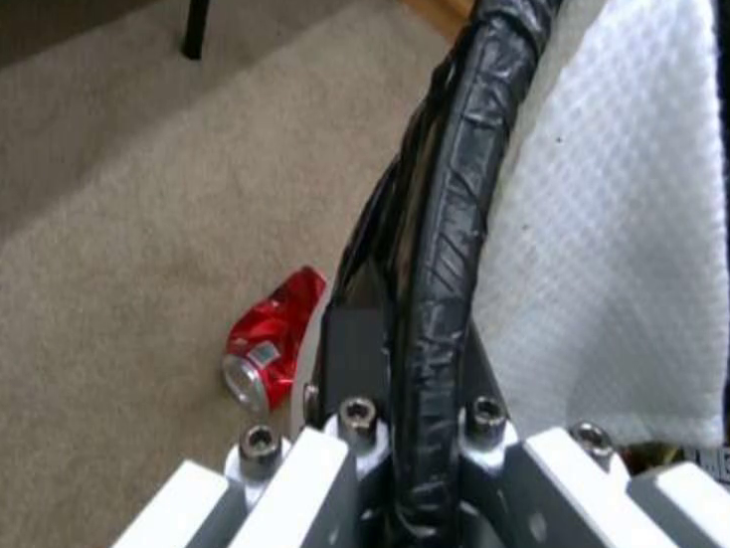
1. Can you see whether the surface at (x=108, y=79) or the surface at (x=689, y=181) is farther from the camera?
the surface at (x=108, y=79)
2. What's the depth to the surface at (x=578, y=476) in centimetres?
8 cm
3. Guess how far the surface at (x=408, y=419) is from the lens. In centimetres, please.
9 cm
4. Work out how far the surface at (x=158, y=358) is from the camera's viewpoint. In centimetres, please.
44 cm
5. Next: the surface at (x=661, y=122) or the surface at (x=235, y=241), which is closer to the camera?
the surface at (x=661, y=122)
